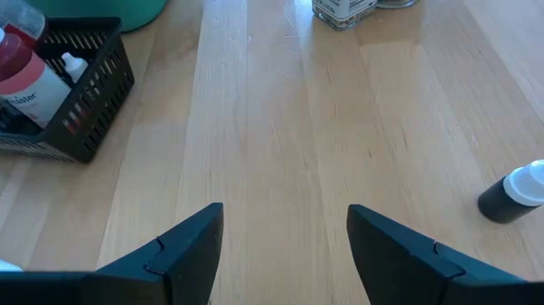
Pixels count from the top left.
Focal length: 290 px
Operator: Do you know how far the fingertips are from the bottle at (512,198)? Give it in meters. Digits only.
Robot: 0.12
